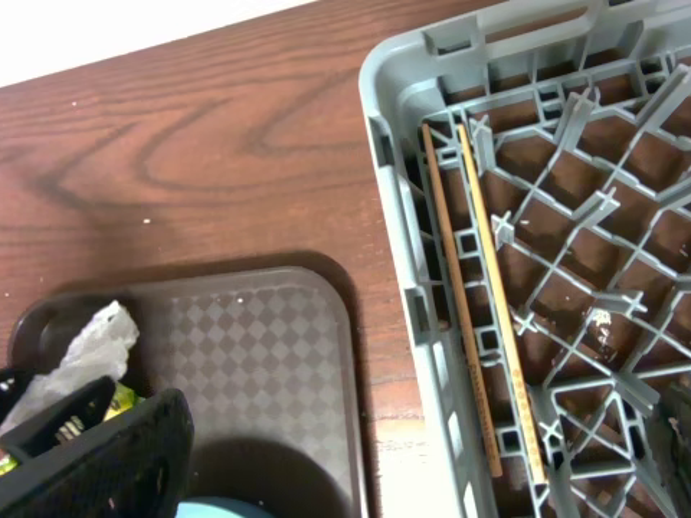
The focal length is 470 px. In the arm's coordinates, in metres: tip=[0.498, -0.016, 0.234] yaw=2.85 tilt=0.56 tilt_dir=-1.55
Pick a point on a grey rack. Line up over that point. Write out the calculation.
Grey rack: pixel (467, 66)
Going straight down, the gripper lands at: (477, 345)
Offset right in the image ≈ -0.001 m
Offset up in the image ≈ 0.170 m
Image right, in the arm's axes = (cos(yaw), sin(yaw)) = (cos(2.85), sin(2.85)) = (-0.958, 0.287)
Image up, in the arm's axes = (-sin(yaw), cos(yaw)) = (-0.287, -0.958)
Move = offset right × image right + offset up × image up = -0.001 × (-0.958, 0.287) + 0.170 × (-0.287, -0.958) = (-0.048, -0.163) m
Target = tip + move = (0.498, -0.016) + (-0.048, -0.163) = (0.450, -0.179) m
Length of the move = √((-0.048)² + (-0.163)²) = 0.170 m
Lined up already (within 0.02 m)? 0.170 ≥ 0.02, so no
